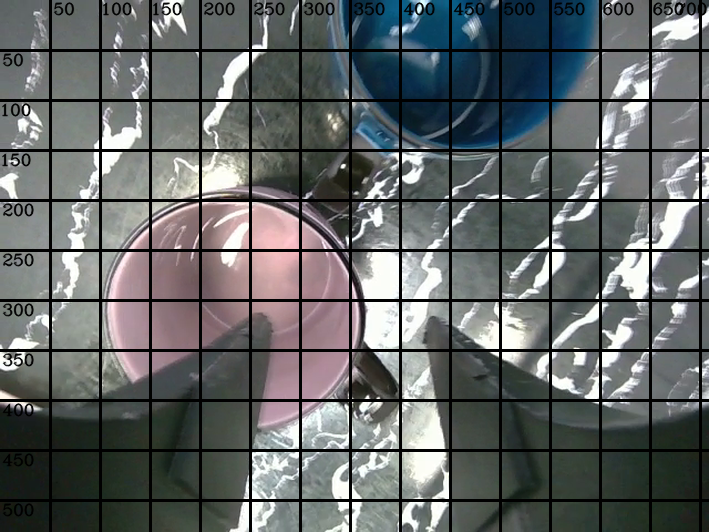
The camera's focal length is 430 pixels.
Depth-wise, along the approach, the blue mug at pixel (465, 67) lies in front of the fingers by 5.4 inches.
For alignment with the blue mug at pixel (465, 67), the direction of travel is right.
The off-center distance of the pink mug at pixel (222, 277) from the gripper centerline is 2.6 inches left.
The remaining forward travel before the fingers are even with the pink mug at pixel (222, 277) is 2.3 inches.
